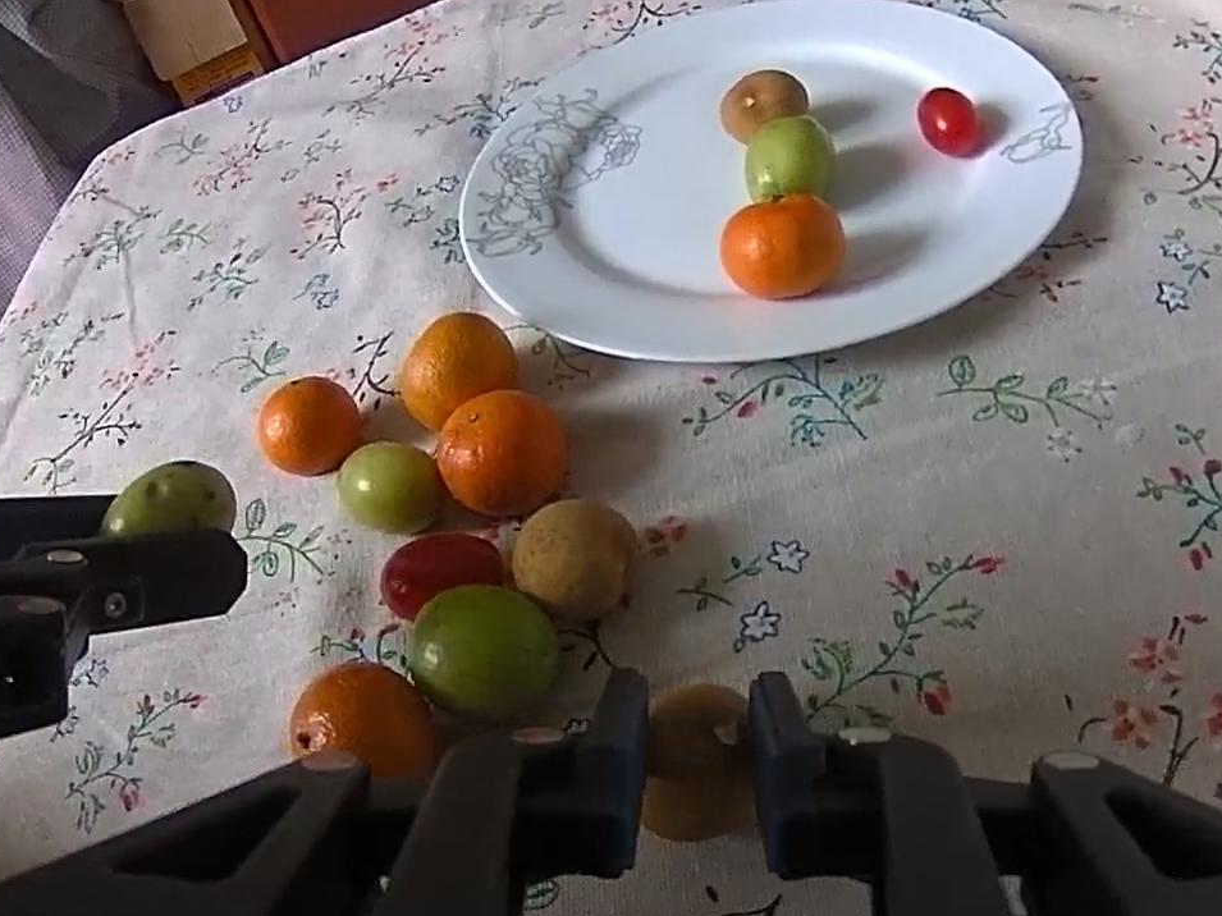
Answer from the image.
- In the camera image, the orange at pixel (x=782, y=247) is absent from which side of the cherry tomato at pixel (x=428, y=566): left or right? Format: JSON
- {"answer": "left"}
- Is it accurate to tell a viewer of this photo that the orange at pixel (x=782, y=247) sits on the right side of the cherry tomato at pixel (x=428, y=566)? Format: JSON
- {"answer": "yes"}
